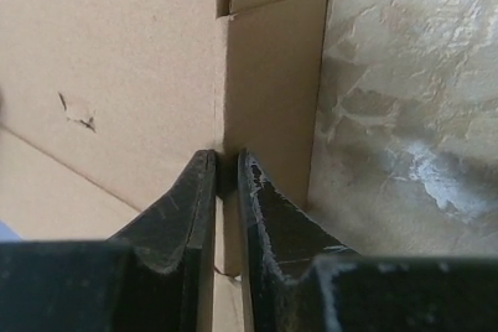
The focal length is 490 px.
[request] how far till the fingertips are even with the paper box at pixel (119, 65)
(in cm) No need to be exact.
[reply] 3
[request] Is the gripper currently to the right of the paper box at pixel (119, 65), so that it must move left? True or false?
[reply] True.
